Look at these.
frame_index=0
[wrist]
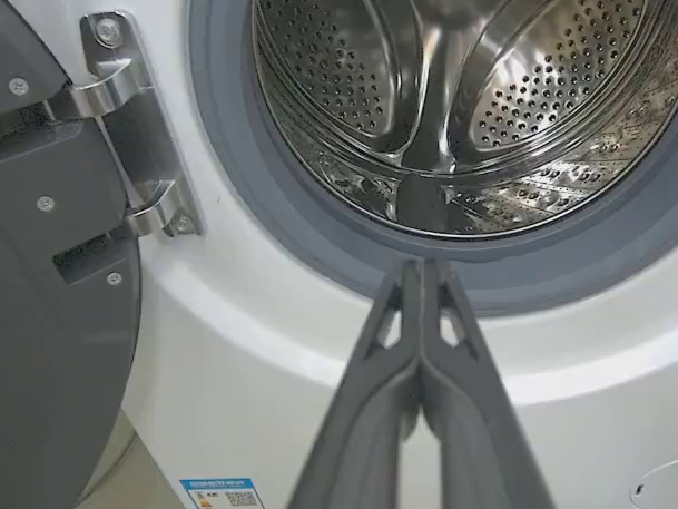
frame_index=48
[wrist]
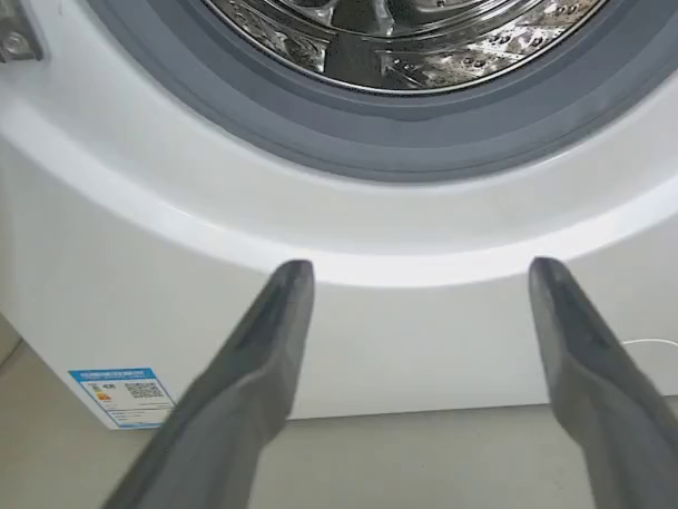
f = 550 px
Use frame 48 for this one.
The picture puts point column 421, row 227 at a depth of 381 mm.
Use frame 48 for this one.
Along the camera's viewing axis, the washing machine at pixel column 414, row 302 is 409 mm out.
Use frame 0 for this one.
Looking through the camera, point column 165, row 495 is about 712 mm away.
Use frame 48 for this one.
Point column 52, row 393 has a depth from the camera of 658 mm.
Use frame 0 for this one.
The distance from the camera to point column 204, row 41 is 311 mm.
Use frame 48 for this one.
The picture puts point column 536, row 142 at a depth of 318 mm.
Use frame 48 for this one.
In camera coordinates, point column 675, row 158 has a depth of 322 mm.
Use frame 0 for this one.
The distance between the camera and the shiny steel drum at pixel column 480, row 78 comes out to 677 mm.
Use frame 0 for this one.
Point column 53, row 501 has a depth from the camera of 367 mm.
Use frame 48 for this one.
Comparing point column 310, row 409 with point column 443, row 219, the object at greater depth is point column 310, row 409.
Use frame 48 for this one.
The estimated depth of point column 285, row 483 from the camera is 545 mm.
